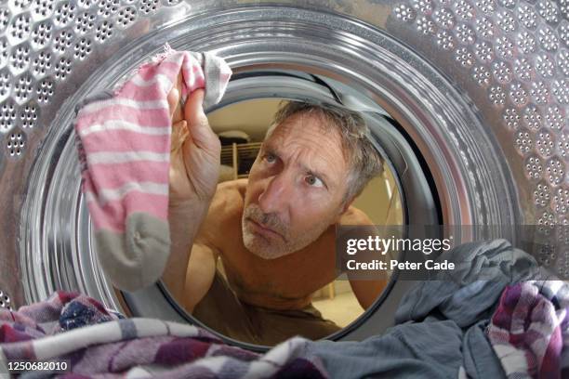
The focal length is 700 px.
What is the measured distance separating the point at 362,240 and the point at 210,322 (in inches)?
9.2

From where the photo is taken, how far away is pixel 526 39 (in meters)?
0.84

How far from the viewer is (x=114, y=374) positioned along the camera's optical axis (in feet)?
1.90

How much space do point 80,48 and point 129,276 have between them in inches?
11.3

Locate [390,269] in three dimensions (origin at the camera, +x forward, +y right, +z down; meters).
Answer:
(0.95, 0.15, 0.11)

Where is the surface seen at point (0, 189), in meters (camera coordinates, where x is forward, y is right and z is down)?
(0.78, -0.32, 0.00)

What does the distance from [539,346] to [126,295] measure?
50cm

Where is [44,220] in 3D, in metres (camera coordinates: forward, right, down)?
(0.84, -0.29, 0.04)

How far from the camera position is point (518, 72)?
2.82ft

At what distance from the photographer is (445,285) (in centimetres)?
82

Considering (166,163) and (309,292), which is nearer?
(166,163)

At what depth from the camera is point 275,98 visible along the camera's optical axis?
953 mm

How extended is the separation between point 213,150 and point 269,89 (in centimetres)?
14

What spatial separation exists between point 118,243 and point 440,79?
484 mm

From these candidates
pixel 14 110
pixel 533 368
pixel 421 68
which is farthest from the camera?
pixel 421 68

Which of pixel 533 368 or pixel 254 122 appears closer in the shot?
pixel 533 368

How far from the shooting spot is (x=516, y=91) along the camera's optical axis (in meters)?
0.87

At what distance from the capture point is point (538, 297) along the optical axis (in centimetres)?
71

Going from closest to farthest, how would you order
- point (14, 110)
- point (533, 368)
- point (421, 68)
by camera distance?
point (533, 368)
point (14, 110)
point (421, 68)

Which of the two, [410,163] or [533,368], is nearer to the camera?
[533,368]

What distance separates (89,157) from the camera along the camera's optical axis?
0.70 m

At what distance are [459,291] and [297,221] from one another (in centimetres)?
24

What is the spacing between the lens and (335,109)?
0.95 m
